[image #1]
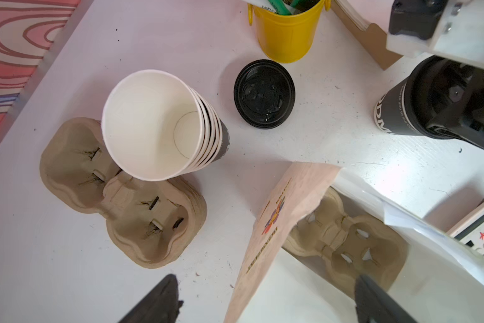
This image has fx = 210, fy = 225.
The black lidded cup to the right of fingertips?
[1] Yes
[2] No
[1]
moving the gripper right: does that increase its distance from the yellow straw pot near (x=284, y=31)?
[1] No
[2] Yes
[1]
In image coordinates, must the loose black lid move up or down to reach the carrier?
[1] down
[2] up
[1]
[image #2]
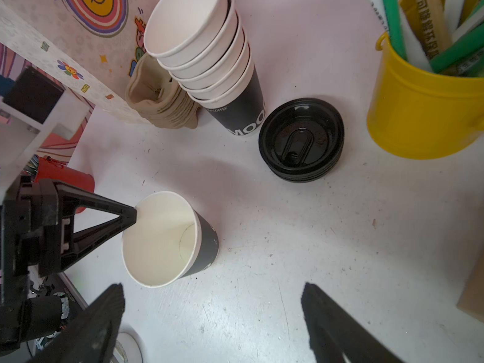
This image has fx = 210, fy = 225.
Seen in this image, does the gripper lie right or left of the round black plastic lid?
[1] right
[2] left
[2]
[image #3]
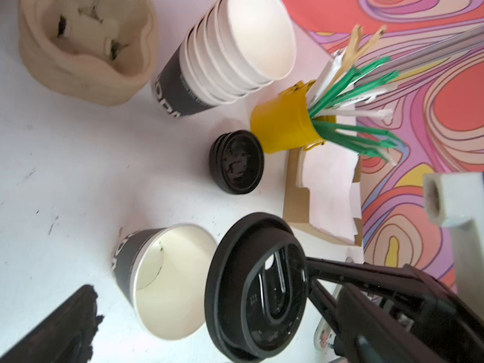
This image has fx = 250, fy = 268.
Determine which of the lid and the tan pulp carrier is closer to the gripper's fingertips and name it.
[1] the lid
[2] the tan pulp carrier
[1]
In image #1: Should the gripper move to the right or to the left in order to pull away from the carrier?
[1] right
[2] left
[2]
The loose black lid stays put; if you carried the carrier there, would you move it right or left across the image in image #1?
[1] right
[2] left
[2]
